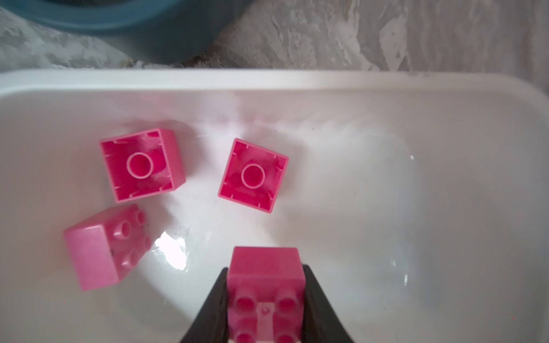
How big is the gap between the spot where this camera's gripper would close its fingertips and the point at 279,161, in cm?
5.7

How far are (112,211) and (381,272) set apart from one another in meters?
0.19

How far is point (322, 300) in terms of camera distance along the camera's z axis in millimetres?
69

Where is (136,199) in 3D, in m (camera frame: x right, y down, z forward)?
(-0.081, 0.019, 0.125)

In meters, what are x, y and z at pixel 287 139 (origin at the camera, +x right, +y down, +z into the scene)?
(0.017, -0.018, 0.128)

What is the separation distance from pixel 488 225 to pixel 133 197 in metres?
0.19

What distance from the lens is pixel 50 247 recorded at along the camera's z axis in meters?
0.09

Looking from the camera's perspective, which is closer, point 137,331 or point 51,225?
point 51,225

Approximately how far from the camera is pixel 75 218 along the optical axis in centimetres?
10.5

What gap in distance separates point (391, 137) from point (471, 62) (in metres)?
0.08

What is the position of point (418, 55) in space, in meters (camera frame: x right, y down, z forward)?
(0.108, -0.073, 0.131)

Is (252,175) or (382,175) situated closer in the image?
(252,175)

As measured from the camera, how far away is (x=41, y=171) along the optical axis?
0.09m

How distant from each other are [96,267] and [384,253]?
183mm

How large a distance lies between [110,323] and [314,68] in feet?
0.67

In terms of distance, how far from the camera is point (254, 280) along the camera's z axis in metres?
0.08

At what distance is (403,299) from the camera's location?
0.14m

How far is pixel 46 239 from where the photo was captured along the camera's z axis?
3.62 inches

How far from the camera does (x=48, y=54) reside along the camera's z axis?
0.11 m

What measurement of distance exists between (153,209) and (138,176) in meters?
0.03

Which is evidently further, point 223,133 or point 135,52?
point 223,133

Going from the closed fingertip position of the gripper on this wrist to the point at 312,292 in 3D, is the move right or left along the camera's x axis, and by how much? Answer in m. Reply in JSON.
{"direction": "right", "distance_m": 0.020}

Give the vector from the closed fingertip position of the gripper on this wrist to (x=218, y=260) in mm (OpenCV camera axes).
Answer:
(-30, 11, 42)

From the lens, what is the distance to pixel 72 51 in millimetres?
115

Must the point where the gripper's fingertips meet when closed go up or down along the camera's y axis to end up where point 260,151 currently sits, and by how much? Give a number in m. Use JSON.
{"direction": "up", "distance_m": 0.059}

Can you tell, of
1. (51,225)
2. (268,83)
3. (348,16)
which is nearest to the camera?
(268,83)

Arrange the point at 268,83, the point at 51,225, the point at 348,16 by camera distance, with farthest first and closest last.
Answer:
the point at 348,16 > the point at 51,225 > the point at 268,83
